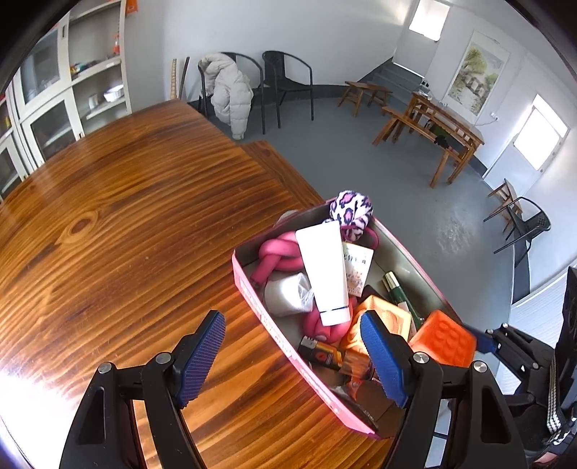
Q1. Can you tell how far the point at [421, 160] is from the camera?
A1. 2.02 meters

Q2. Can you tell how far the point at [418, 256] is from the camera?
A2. 1.27 meters

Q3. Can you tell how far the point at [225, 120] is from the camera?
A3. 1.46 meters

